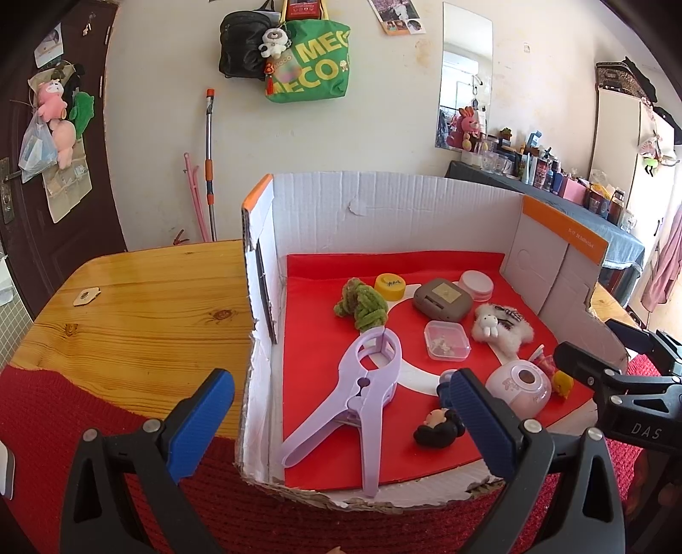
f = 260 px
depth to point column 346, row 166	110 centimetres.
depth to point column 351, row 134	100 centimetres.
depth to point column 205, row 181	104 centimetres.
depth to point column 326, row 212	23 centimetres.
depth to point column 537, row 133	91 centimetres.
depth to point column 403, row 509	7 centimetres.
